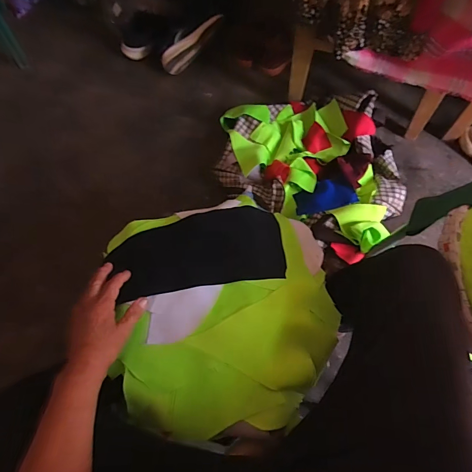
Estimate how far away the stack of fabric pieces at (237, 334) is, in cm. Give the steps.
Opposite edges: (225, 201), (225, 436)
True size: about 36.0 cm
Size in pixels = 436 - 201 = 235 px
Focal length: about 360 px
Distance from the camera = focal length * true size / size in pixels = 360 * 36.0 / 235 = 55.1 cm
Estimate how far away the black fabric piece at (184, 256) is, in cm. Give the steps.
Opposite edges: (104, 262), (280, 233)
True size: about 28.9 cm
Size in pixels = sqrt((280 - 104)^2 + (262 - 233)^2) = 178 px
Distance from the camera = focal length * true size / size in pixels = 360 * 28.9 / 178 = 58.4 cm
